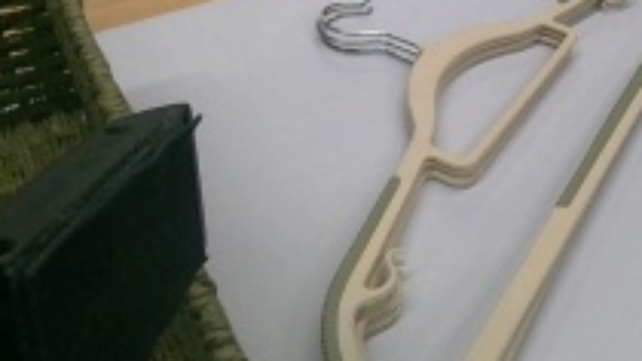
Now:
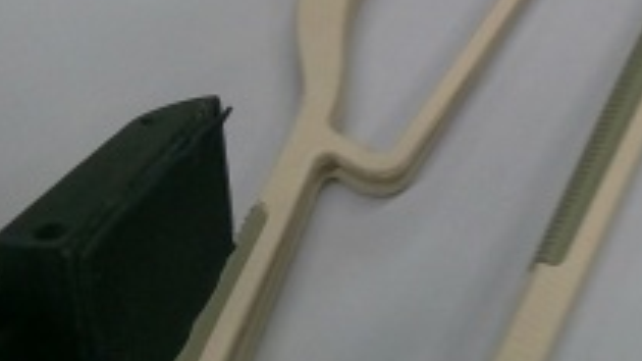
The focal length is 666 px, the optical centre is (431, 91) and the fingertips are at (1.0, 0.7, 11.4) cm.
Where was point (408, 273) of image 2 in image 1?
[480, 219]
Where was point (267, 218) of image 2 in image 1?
[400, 181]
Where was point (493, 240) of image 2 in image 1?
[528, 202]
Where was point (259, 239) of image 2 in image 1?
[398, 189]
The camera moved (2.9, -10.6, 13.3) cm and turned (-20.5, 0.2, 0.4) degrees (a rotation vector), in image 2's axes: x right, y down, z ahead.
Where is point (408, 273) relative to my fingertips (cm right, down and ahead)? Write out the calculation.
Same point in image 1: (480, 219)
Lens distortion: small
Corrected for the turn = (480, 219) rotated by (20.5, -0.2, -0.4) degrees = (478, -22)
Shift in y = -22 − 273 = -295 px
Pixels from centre = -22 − 91 = -113 px
Depth = (focal length × move down − pixels from centre × move ahead) ÷ shift = (666 × (-10.6) − (-113) × 13.3) ÷ (-295) = (-7059.6 − (-1502.9)) ÷ (-295) = -5556.7 ÷ (-295) = 18.8 cm
Right of the camera = (x − centre x) × depth ÷ focal length = (408 − 431) × 18.8 ÷ 666 = -0.6 cm
Down from the camera = (y − centre y) × depth ÷ focal length = (273 − 91) × 18.8 ÷ 666 = 5.1 cm
From the fingertips = (right, down, depth) − fingertips = (-0.6, 5.1, 18.8) − (1.0, 0.7, 11.4) = (-1.6, 4.4, 7.4) cm
Between the fingers? no
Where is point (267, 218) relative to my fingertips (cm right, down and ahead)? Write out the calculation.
Same point in image 1: (400, 181)
Lens distortion: small
Corrected for the turn = (400, 181) rotated by (20.5, -0.2, -0.4) degrees = (397, -60)
Shift in y = -60 − 218 = -278 px
Pixels from centre = -60 − 91 = -151 px
Depth = (focal length × move down − pixels from centre × move ahead) ÷ shift = (666 × (-10.6) − (-151) × 13.3) ÷ (-278) = (-7059.6 − (-2008.3)) ÷ (-278) = -5051.3 ÷ (-278) = 18.2 cm
Right of the camera = (x − centre x) × depth ÷ focal length = (267 − 431) × 18.2 ÷ 666 = -4.5 cm
Down from the camera = (y − centre y) × depth ÷ focal length = (218 − 91) × 18.2 ÷ 666 = 3.5 cm
From the fingertips = (right, down, depth) − fingertips = (-4.5, 3.5, 18.2) − (1.0, 0.7, 11.4) = (-5.5, 2.8, 6.8) cm
Between the fingers? no
